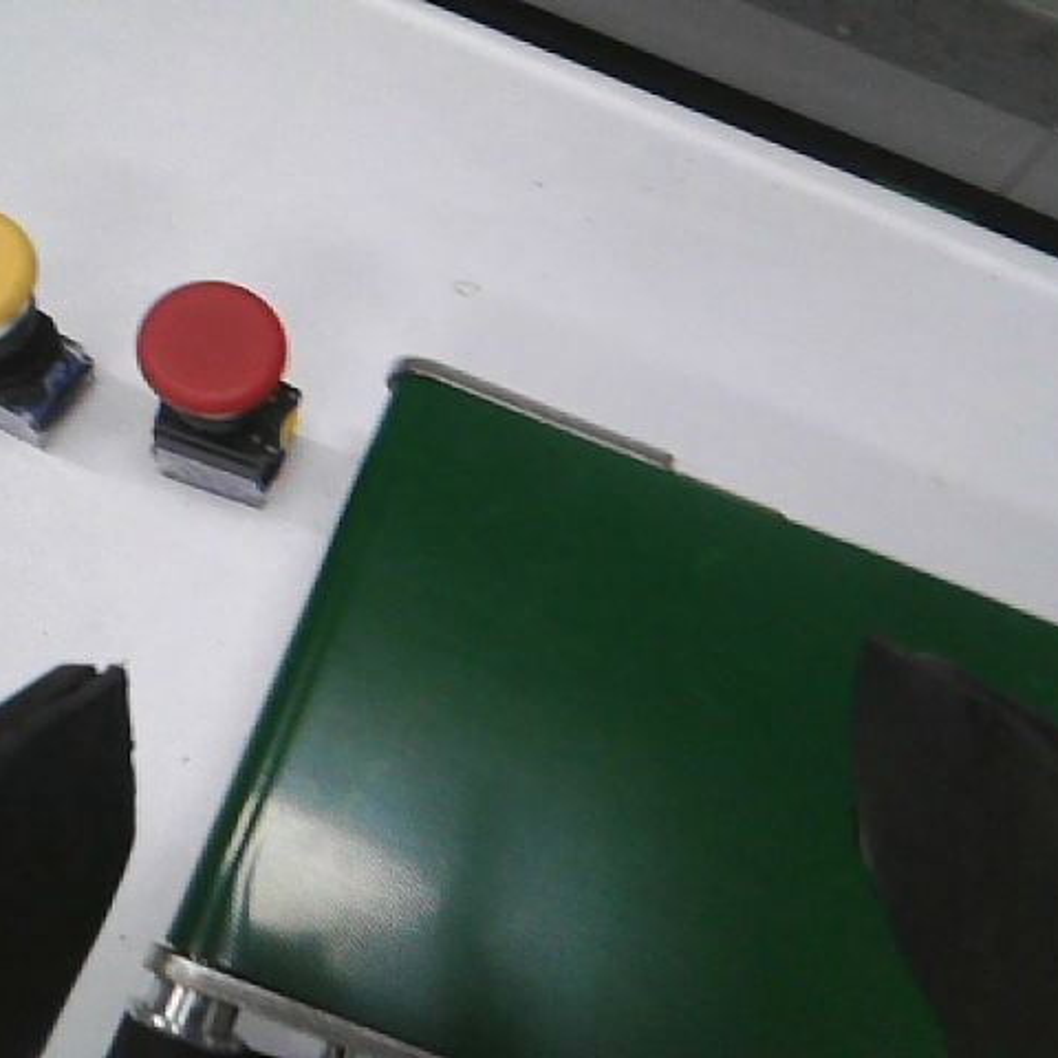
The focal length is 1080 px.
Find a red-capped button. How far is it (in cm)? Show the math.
Location: (212, 347)
Endpoints: (137, 348), (285, 348)
Span in pixels = 285 − 137 = 148 px
True span ≈ 3.7 cm
Depth = focal length × true span ÷ span in pixels = 1080 × 3.7 ÷ 148 = 27.0 cm
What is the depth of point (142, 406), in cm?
35.0
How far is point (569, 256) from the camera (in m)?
0.400
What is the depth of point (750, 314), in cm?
40.3
